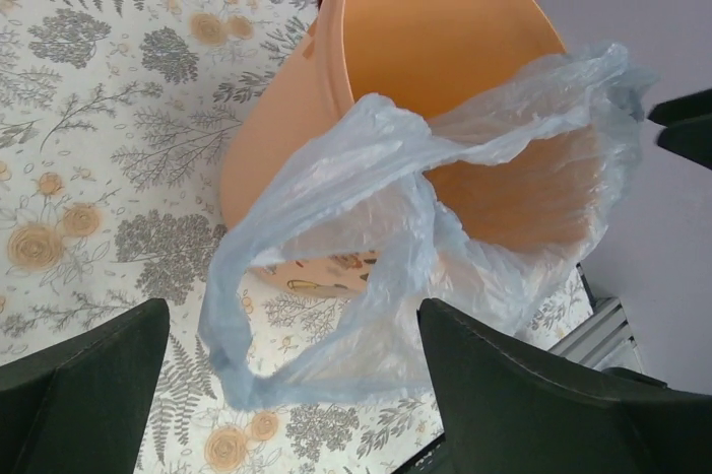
Measured along the approach axis, the fingertips are short of the thin pale-blue plastic bag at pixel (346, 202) by 4.6cm.
The along-axis distance from the fingertips to the pale floral-print cloth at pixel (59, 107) works out to 25.7cm.
Distance from the claw tips to the round orange plastic bucket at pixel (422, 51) is estimated at 30.5cm.
In the left-right direction, the pale floral-print cloth is displaced from the claw by 21.2cm to the left.
